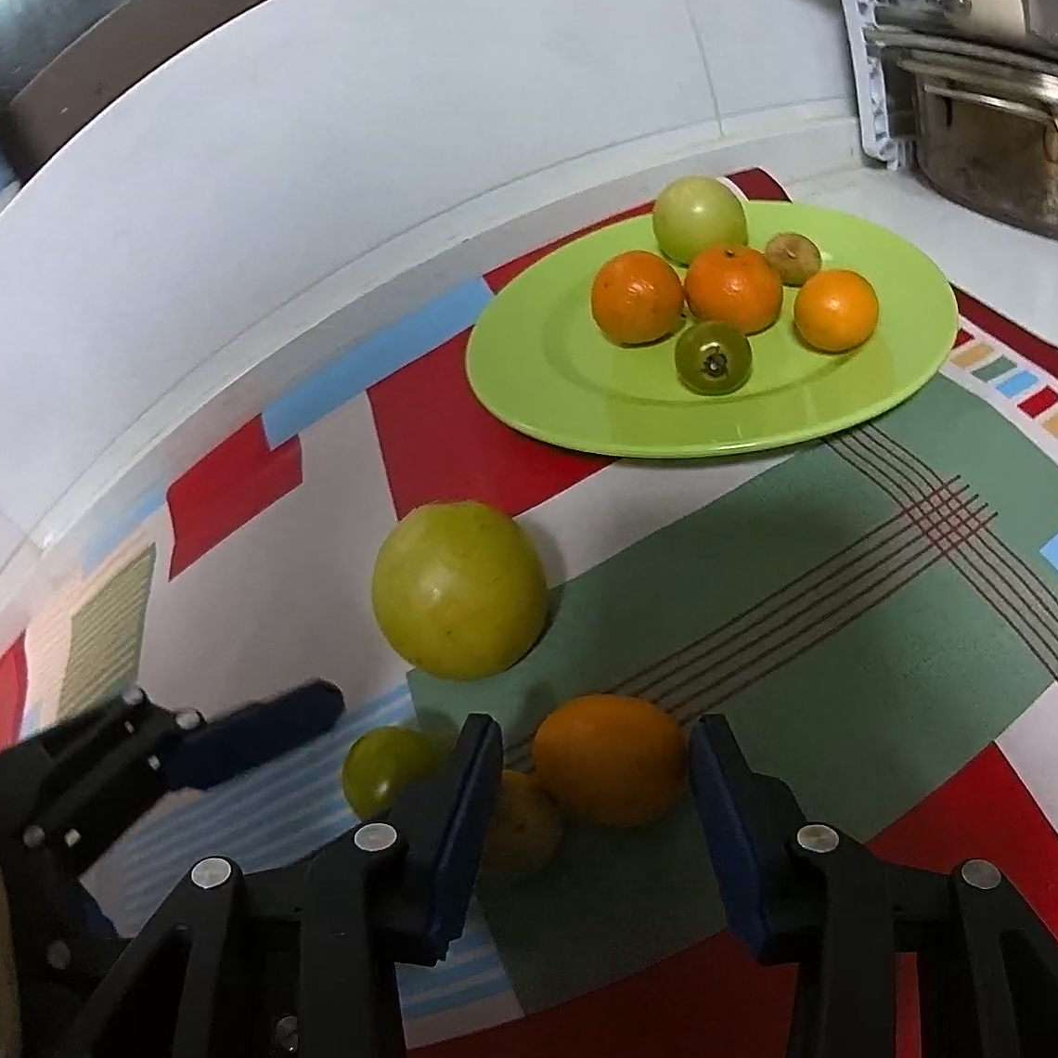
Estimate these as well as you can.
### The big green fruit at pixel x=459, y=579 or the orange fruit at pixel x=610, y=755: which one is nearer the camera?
The orange fruit.

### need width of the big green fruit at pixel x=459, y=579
4.8 cm.

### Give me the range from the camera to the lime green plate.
22.9 cm.

